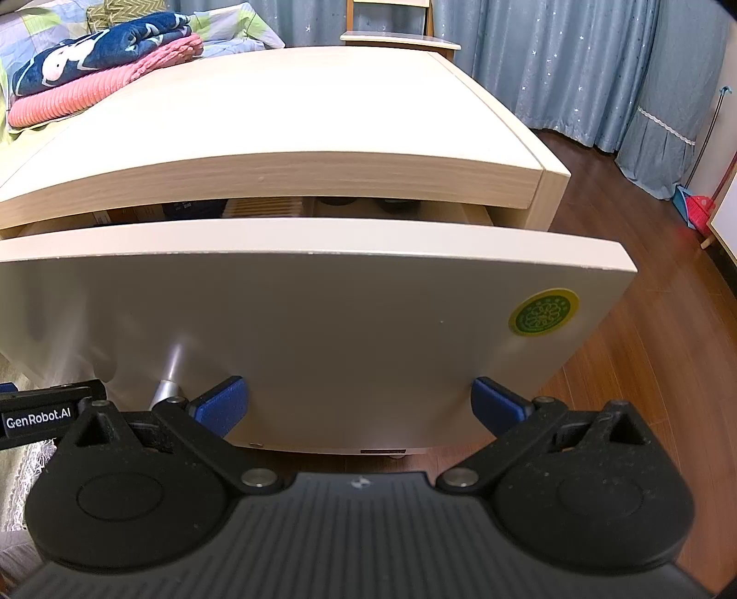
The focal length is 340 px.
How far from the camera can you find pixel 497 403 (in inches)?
3.83

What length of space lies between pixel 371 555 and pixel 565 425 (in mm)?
60

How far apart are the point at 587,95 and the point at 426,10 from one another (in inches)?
34.37

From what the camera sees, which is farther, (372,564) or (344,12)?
(344,12)

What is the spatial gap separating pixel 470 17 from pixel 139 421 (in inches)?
65.94

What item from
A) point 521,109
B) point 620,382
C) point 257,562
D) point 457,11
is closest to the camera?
point 257,562

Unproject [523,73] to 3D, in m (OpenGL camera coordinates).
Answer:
(0.739, 0.995, -1.218)

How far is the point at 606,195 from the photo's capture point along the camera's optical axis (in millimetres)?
1112

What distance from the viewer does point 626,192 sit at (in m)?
1.17

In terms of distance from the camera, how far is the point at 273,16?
1.06 meters

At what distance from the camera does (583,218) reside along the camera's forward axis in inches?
38.46

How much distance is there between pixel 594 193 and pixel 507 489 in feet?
4.77

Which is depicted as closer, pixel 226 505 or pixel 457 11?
pixel 226 505

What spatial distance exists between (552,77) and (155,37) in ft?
5.15

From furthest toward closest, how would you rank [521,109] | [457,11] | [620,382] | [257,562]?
[521,109] > [457,11] > [620,382] > [257,562]

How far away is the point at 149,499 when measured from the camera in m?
0.04

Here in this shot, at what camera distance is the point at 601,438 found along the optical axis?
5.9 cm

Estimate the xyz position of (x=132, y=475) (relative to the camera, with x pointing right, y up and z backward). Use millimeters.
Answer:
(-43, -34, -47)

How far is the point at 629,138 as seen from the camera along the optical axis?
1199mm

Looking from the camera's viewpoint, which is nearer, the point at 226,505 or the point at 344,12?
the point at 226,505

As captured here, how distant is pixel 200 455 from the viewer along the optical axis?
6.0cm

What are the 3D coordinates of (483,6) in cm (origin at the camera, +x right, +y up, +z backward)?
(54.1, 125.6, -106.1)

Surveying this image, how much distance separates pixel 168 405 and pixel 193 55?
1.06 m
